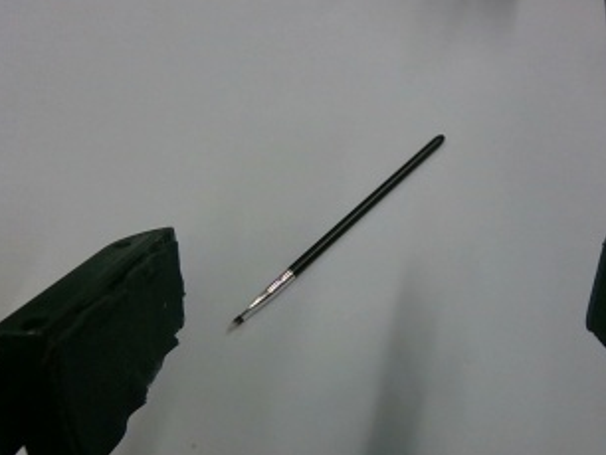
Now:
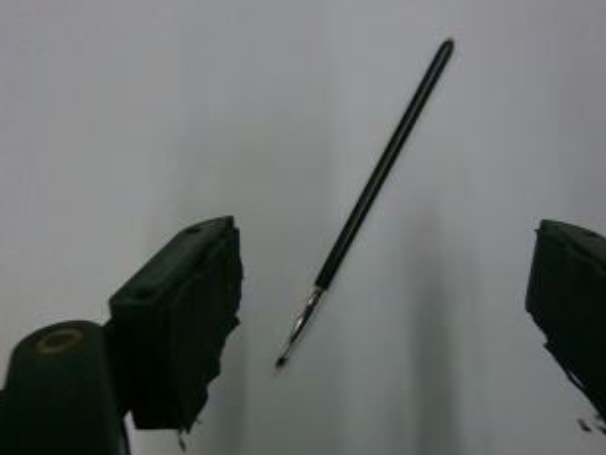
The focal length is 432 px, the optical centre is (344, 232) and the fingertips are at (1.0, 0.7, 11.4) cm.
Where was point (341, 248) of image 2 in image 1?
[318, 247]
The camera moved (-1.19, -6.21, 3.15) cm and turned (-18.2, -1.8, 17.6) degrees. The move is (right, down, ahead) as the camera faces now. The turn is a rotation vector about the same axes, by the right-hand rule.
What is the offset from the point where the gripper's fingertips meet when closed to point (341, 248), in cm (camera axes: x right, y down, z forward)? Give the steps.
In image 1: (318, 247)
Lens distortion: small
Without the rotation = (318, 247) rotated by (18.2, 1.8, -17.6) degrees = (315, 114)
Disparity in y = 114 - 248 = -134 px
Pixels from centre = 114 - 232 = -118 px
Depth = (focal length · move down - pixels from centre · move ahead) / disparity = (432 · (-6.21) - (-118) · 3.15) / (-134) = (-2682.72 - (-371.7)) / (-134) = -2311.02 / (-134) = 17.2 cm
Right of the camera = (x - centre x) · depth / focal length = (341 - 344) · 17.2 / 432 = -0.1 cm
Down from the camera = (y - centre y) · depth / focal length = (248 - 232) · 17.2 / 432 = 0.6 cm
From the fingertips = (right, down, depth) - fingertips = (-0.1, 0.6, 17.2) - (1.0, 0.7, 11.4) = (-1.1, -0.1, 5.8) cm
If I closed now, would that point be between the fingertips? no
